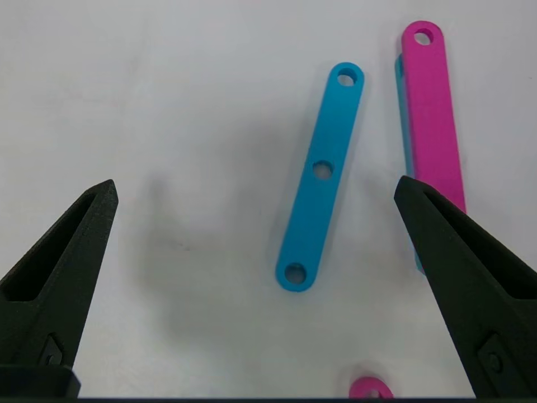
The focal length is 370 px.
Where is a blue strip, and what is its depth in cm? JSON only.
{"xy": [306, 233], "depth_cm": 16.5}
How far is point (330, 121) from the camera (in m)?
0.18
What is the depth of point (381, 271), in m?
0.17
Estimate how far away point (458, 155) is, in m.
0.17
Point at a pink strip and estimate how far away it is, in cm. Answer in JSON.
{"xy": [433, 132], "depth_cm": 17.0}
